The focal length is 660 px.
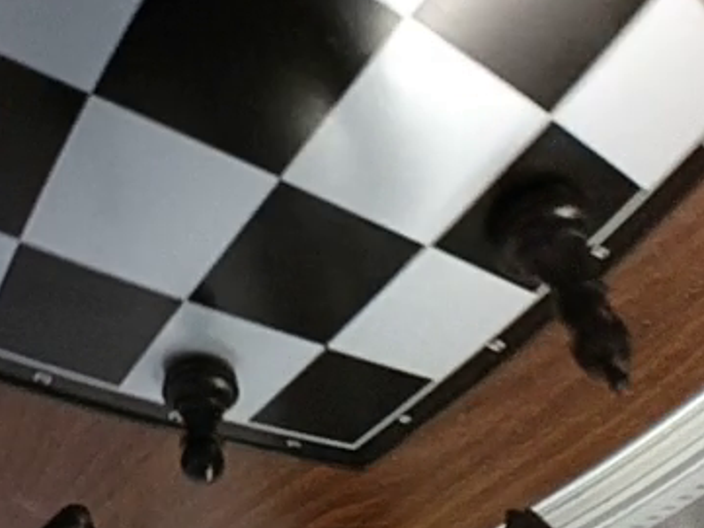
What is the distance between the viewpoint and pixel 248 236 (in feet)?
0.351

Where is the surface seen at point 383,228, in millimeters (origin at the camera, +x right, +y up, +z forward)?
(5, 6, 111)

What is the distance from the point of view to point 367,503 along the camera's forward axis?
0.768ft

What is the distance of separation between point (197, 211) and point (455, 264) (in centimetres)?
4.9

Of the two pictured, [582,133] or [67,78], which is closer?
[67,78]

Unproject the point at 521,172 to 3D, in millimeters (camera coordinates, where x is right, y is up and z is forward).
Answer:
(29, 15, 109)

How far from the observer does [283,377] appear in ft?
0.451

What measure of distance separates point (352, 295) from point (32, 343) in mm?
63

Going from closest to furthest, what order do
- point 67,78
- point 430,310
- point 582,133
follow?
point 67,78, point 582,133, point 430,310

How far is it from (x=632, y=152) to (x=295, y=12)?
0.219 ft

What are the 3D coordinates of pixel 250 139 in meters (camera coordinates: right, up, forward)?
(-0.015, 0.018, 0.093)

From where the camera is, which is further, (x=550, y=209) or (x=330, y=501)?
(x=330, y=501)

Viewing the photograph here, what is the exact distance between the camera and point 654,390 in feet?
0.721

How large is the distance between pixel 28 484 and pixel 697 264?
214mm

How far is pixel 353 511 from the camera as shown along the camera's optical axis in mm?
237

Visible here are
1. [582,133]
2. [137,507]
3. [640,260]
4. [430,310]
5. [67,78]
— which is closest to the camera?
[67,78]

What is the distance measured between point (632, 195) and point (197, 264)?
82 millimetres

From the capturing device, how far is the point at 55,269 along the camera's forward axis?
0.104m

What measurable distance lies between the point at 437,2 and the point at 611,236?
6.6 cm

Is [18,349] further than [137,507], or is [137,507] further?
[137,507]

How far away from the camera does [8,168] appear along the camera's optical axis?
88 millimetres

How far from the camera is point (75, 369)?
12.4 cm

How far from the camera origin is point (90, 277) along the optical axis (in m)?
0.107
